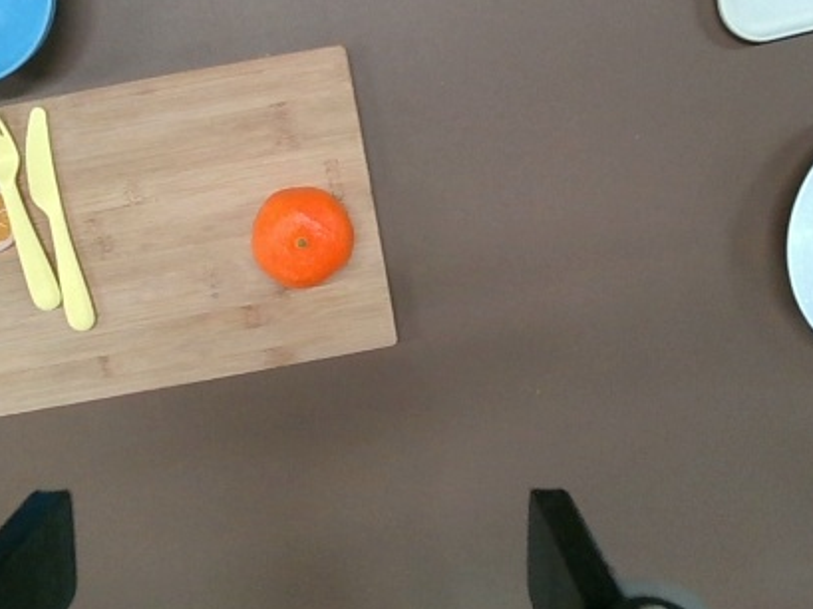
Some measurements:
- end effector tip to the orange at pixel (303, 231) distance: 38.0 cm
